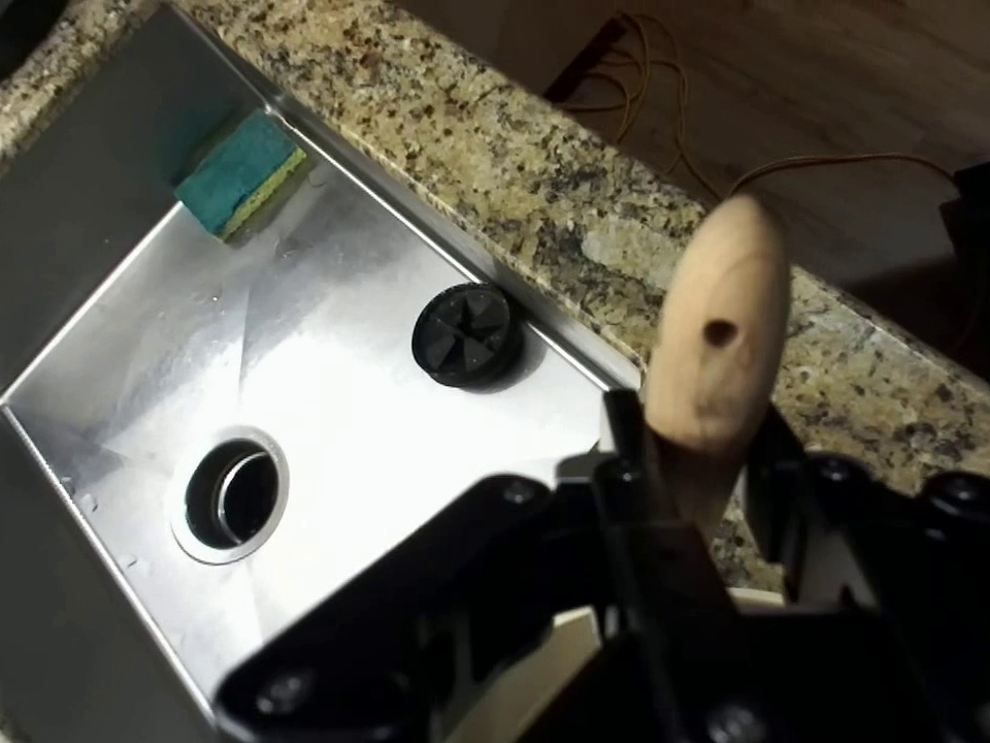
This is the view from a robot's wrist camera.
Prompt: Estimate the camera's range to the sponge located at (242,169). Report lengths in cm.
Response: About 68.4 cm from the camera.

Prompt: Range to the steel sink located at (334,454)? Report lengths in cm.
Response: About 60.7 cm.

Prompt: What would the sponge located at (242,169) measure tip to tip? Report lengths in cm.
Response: It measures roughly 11.0 cm.

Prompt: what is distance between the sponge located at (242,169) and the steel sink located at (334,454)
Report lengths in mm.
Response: I'd say 281 mm.

